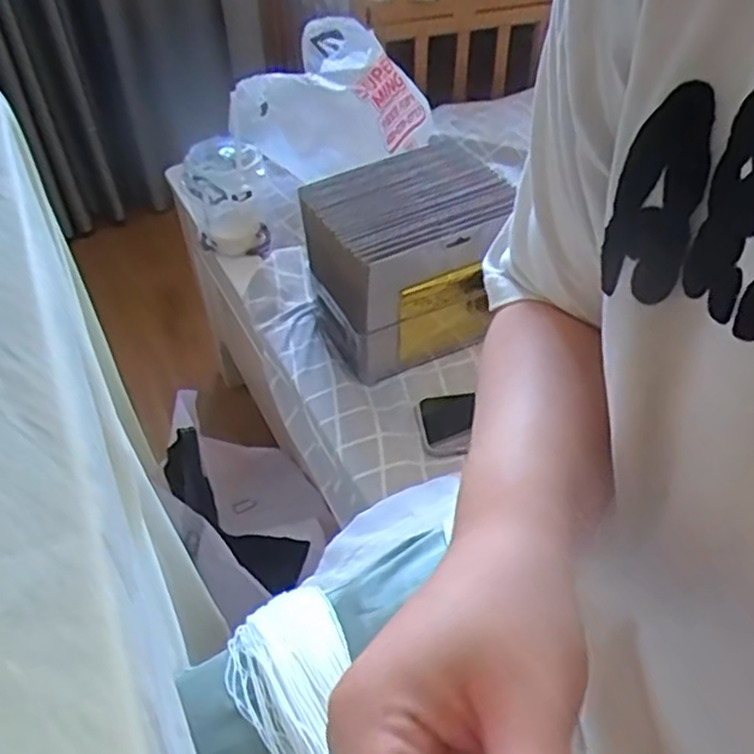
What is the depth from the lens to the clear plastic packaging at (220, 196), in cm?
92.0
